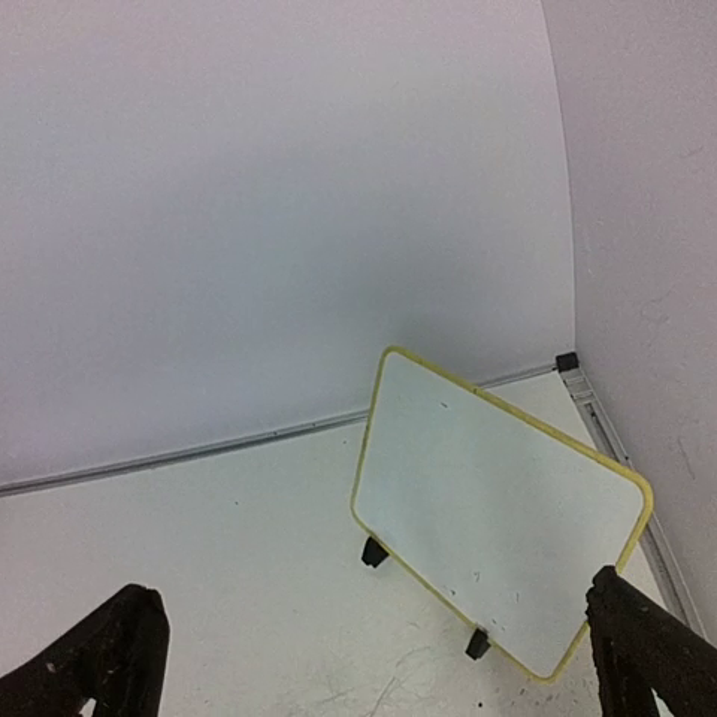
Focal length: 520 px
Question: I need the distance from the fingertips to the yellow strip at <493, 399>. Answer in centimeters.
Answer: 33.0

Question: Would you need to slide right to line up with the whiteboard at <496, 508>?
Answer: yep

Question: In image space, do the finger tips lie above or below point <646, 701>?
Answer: above

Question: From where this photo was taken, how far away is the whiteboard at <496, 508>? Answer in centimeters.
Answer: 40.5

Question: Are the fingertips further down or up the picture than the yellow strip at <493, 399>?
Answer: down

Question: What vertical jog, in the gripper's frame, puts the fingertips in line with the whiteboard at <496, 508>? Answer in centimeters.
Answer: down 20.2

